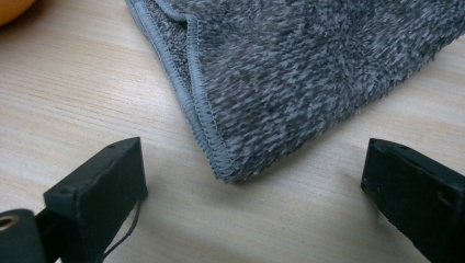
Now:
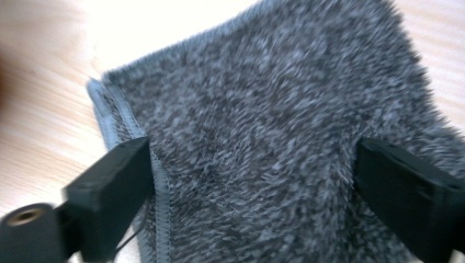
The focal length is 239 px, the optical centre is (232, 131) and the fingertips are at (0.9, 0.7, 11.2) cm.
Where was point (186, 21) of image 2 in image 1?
out of view
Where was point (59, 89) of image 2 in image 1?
[93, 0]
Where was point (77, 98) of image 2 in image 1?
[109, 5]
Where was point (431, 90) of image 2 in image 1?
out of view
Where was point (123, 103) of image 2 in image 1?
out of view
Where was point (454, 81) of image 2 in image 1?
out of view
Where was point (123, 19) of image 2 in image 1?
out of view
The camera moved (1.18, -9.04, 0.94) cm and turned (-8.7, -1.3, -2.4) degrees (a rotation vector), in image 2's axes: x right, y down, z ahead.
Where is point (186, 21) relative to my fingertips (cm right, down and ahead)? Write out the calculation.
Same point in image 1: out of view, so can't triangulate
Depth: about 15.0 cm
Right of the camera = (x - centre x) * depth / focal length = (186 - 232) * 15.0 / 239 = -2.9 cm
Down from the camera = (y - centre y) * depth / focal length = (21 - 131) * 15.0 / 239 = -6.9 cm
Offset = (right, down, depth) - fingertips = (-2.9, -6.9, 15.0) - (0.9, 0.7, 11.2) = (-3.8, -7.6, 3.8) cm
Between the fingers? no
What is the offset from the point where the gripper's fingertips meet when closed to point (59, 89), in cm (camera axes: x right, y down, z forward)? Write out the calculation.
Same point in image 1: (93, 0)
Lens distortion: small
Corrected for the turn = (93, 0) rotated by (8.7, 1.3, 2.4) degrees = (93, -56)
Shift in y = -56 - 89 = -145 px
Pixels from centre = -56 - 131 = -187 px
Depth = (focal length * move down - pixels from centre * move ahead) / shift = (239 * (-9.04) - (-187) * 0.94) / (-145) = (-2160.56 - (-175.78)) / (-145) = -1984.78 / (-145) = 13.7 cm
Right of the camera = (x - centre x) * depth / focal length = (59 - 232) * 13.7 / 239 = -9.9 cm
Down from the camera = (y - centre y) * depth / focal length = (89 - 131) * 13.7 / 239 = -2.4 cm
Offset = (right, down, depth) - fingertips = (-9.9, -2.4, 13.7) - (0.9, 0.7, 11.2) = (-10.8, -3.1, 2.5) cm
Between the fingers? no
